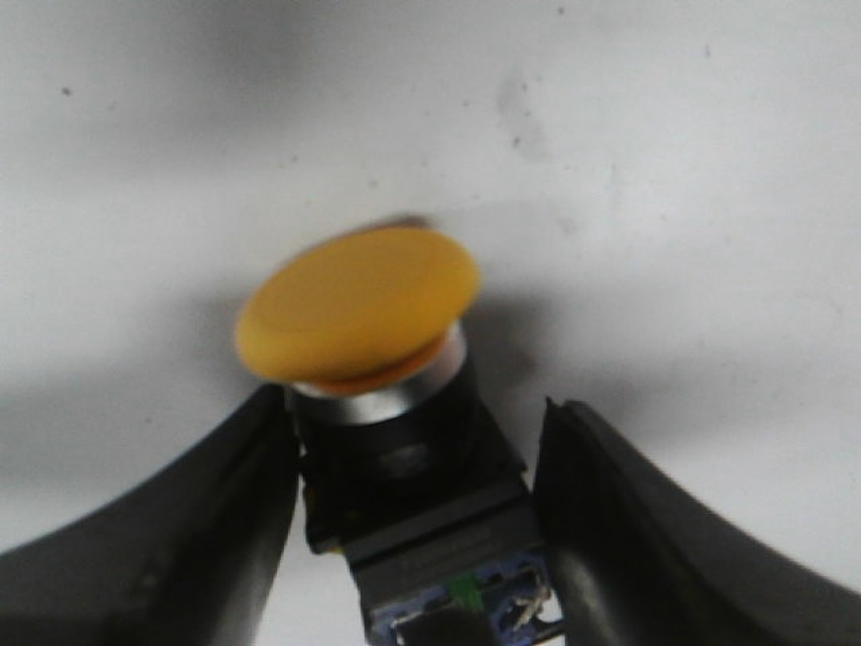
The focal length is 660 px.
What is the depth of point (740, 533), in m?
0.079
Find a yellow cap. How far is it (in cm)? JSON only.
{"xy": [357, 302], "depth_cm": 10.0}
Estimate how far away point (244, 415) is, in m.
0.104
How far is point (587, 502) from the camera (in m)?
0.098
